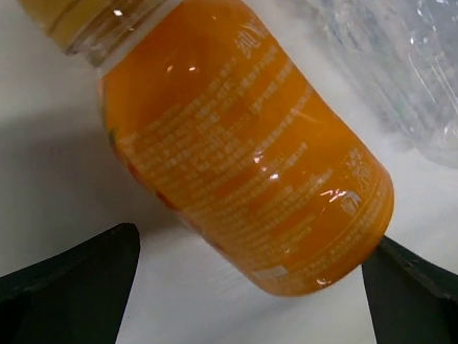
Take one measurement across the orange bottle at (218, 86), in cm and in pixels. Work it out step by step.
Actual span ≈ 5.2 cm
Opposite edges: (126, 164), (275, 39)
Span in the image = √((275 - 126)² + (164 - 39)²) = 194 px
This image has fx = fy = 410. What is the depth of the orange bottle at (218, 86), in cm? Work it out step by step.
Distance = focal length × actual span / span in the image = 410 × 5.2 / 194 = 11.0 cm
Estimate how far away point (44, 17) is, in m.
0.10
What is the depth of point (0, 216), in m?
0.13
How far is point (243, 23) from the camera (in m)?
0.10
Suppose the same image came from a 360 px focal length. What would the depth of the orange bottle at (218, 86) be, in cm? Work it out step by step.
Distance = focal length × actual span / span in the image = 360 × 5.2 / 194 = 9.6 cm
